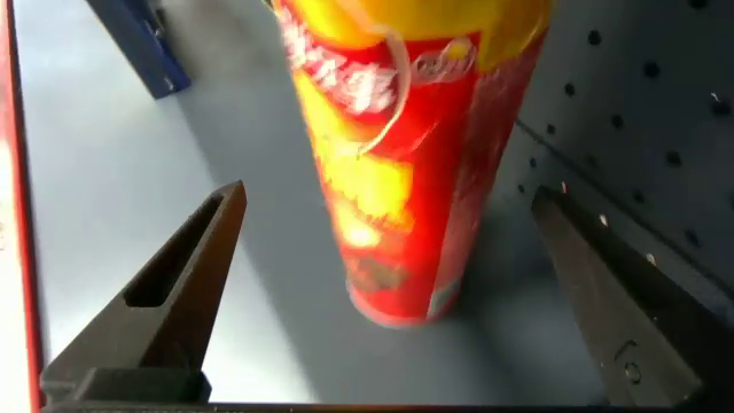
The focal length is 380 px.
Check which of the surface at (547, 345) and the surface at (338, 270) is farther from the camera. The surface at (338, 270)
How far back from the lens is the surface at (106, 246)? 275 millimeters
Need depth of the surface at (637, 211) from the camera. 180 millimeters
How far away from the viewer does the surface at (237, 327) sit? 230 millimeters
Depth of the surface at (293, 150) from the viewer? 311 millimeters
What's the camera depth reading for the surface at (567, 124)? 189 millimeters
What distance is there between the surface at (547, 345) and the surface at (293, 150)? 228 millimeters
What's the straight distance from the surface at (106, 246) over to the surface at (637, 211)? 337 millimeters
